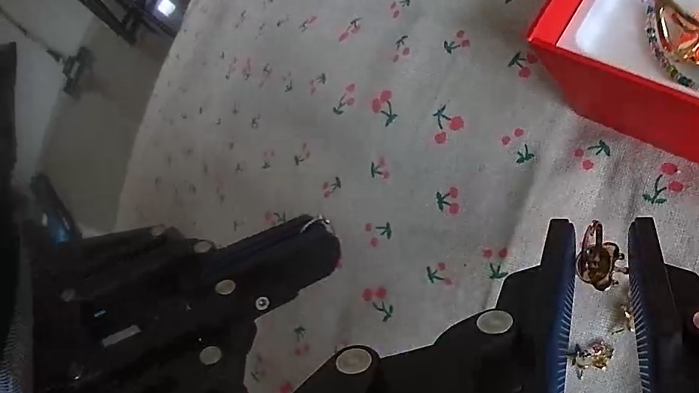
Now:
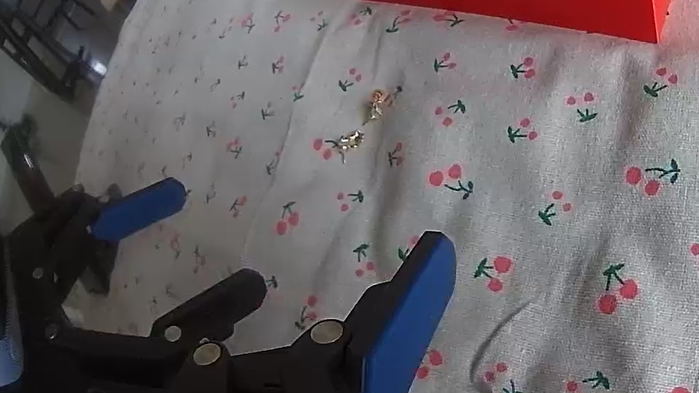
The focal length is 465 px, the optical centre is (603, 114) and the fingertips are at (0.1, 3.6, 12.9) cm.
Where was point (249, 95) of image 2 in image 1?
[399, 234]
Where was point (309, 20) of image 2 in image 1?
[500, 141]
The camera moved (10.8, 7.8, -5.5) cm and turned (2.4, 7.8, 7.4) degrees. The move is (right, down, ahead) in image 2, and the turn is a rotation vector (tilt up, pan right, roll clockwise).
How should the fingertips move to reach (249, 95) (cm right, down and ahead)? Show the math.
Same point in image 1: (399, 234)
Lens distortion: too large to triangulate
Depth by eye ≈ 21.4 cm
Right of the camera ≈ -20.7 cm
Down from the camera ≈ -1.1 cm
Offset = (right, down, depth) - fingertips = (-20.7, -1.1, 21.4) - (0.1, 3.6, 12.9) = (-20.8, -4.7, 8.5) cm
Between the fingers? no
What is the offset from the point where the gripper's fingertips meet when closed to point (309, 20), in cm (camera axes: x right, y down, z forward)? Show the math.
Same point in image 1: (500, 141)
Lens distortion: too large to triangulate
Depth by eye ≈ 22.7 cm
Right of the camera ≈ -17.1 cm
Down from the camera ≈ -5.4 cm
Offset = (right, down, depth) - fingertips = (-17.1, -5.4, 22.7) - (0.1, 3.6, 12.9) = (-17.2, -9.0, 9.8) cm
Between the fingers? no
